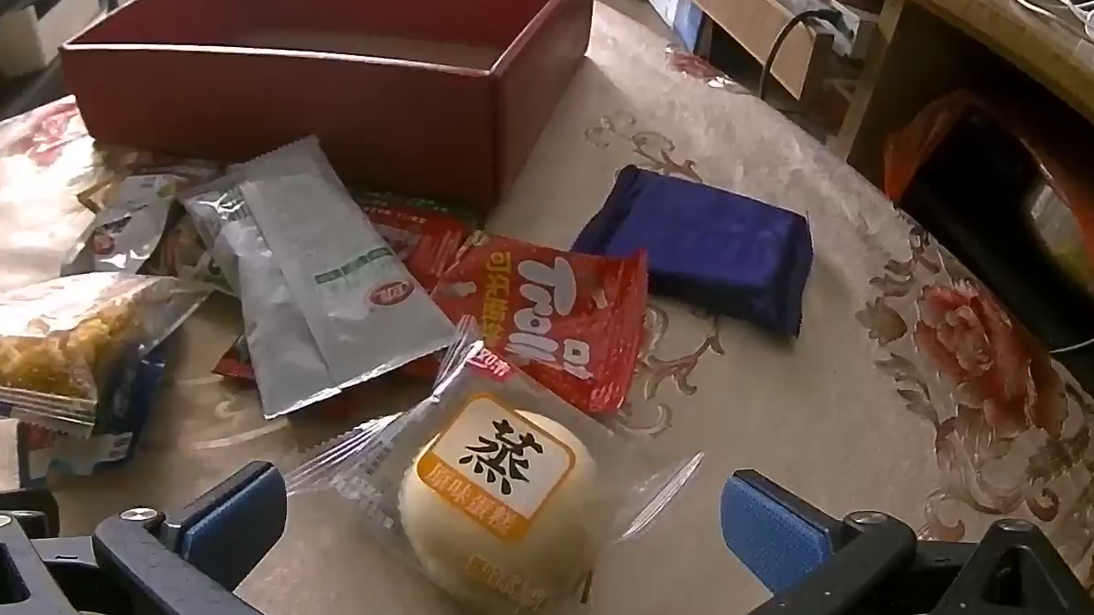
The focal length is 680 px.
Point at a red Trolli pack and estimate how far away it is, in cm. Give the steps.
Position in the image: (566, 315)
Edge pixels: (445, 312), (641, 335)
Size in the image = sqrt((641 - 445)^2 + (335 - 312)^2) = 197 px
Physical size ≈ 7.3 cm
Depth = focal length * physical size / size in the image = 680 * 7.3 / 197 = 25.2 cm
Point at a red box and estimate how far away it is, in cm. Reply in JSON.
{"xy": [426, 65], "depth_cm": 26.1}
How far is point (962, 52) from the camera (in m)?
0.383
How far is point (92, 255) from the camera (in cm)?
26.5
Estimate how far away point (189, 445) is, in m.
0.227
